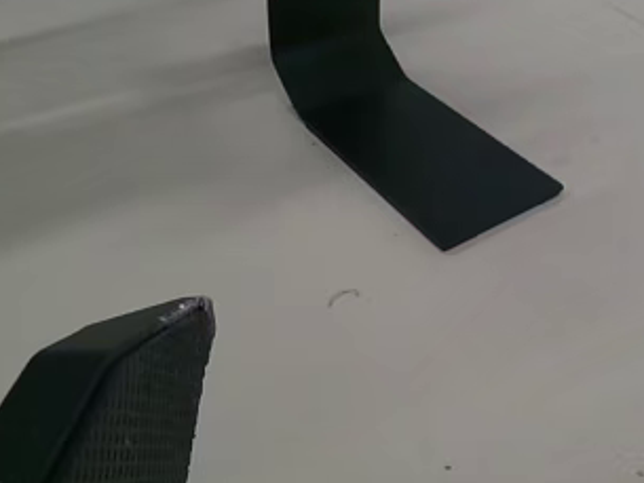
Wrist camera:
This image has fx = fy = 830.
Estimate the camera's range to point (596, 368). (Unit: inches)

Approximately 8.9 inches

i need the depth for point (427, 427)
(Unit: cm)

Approximately 21.6 centimeters

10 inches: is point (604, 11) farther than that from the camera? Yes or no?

Yes

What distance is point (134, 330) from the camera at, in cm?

Approximately 8.7 centimeters

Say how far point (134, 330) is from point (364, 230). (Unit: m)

Approximately 0.193 meters

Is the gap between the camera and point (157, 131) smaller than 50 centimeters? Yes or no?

Yes

